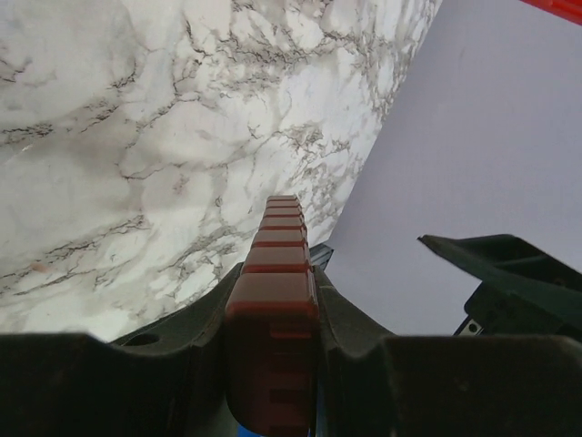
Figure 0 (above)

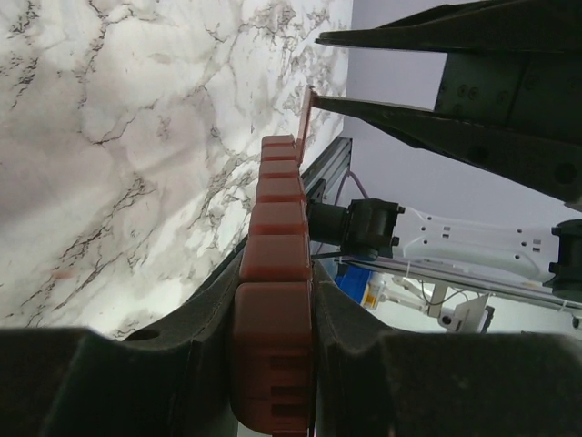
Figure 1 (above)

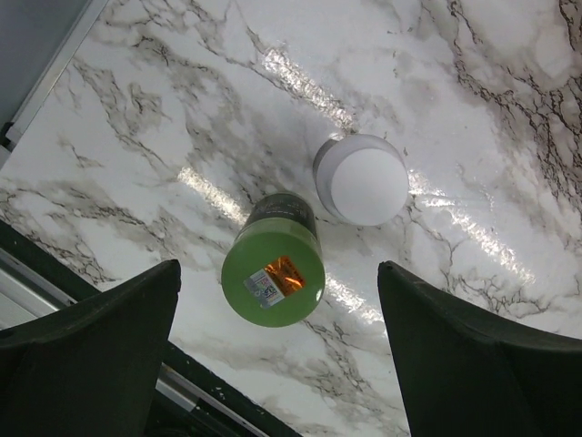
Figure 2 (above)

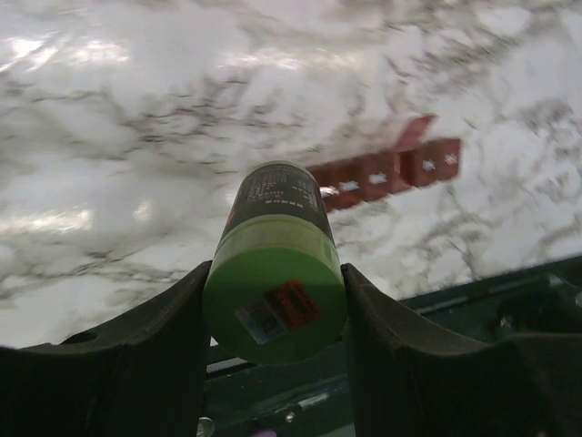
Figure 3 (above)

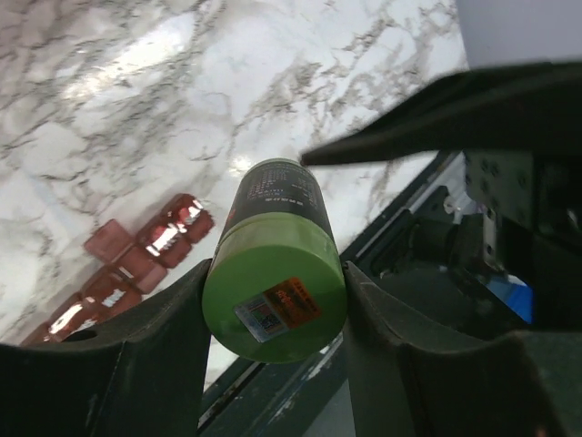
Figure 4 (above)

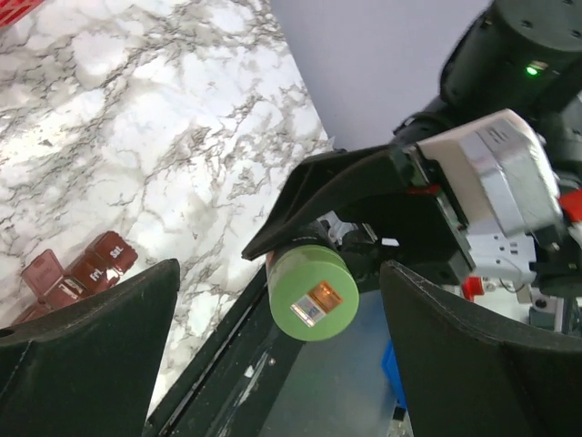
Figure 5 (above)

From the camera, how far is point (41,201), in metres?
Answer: It's roughly 0.316 meters from the lens.
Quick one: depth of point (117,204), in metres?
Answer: I'd estimate 0.372 meters.
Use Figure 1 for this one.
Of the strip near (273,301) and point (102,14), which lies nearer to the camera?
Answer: The strip near (273,301) is nearer.
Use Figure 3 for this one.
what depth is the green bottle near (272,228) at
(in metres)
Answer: Close to 0.119 meters.
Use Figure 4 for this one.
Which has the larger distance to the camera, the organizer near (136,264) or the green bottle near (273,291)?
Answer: The organizer is the farther one.
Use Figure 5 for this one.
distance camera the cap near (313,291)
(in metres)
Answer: About 0.192 meters.
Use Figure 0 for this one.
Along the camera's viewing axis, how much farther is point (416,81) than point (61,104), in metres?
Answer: Around 0.551 meters deeper.
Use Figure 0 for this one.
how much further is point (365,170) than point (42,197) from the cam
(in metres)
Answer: Roughly 0.602 meters farther from the camera.
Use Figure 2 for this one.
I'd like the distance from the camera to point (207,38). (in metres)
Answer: Point (207,38) sits about 0.239 meters away.
